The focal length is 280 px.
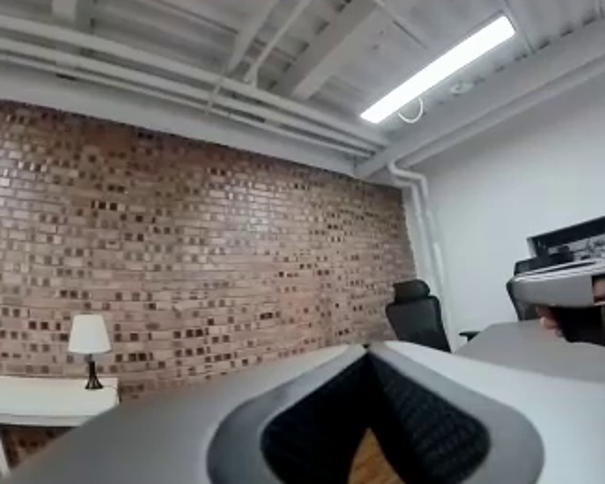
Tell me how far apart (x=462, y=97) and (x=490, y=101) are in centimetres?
27.1

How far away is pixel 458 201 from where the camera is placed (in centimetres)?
259.0

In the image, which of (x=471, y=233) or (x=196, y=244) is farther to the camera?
(x=471, y=233)

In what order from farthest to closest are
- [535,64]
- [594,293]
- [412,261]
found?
[412,261], [535,64], [594,293]

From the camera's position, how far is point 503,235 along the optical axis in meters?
2.236

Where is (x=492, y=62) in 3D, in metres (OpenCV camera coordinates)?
(1.622, -1.565, 1.787)

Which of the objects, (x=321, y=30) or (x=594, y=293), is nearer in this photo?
(x=594, y=293)

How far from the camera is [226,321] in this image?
1887 millimetres

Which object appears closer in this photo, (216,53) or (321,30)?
(321,30)

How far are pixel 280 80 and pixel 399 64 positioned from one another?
39.84 inches

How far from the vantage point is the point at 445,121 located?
2034mm

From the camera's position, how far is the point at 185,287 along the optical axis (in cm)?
178.7

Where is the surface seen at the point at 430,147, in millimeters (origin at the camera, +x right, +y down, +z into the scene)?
(1195, -879, 2346)

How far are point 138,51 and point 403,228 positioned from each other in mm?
3002

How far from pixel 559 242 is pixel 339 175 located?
2284 millimetres

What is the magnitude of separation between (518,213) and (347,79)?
2.012 meters

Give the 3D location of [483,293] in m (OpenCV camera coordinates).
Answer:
(1.751, 0.551, 2.409)

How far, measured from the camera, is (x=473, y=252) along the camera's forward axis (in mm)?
2482

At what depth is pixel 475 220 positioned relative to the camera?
2453mm

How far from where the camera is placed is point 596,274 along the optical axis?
0.166 metres

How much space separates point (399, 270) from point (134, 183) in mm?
2587

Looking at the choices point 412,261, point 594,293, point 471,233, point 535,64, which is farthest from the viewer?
point 412,261

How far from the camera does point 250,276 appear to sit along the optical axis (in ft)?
6.718
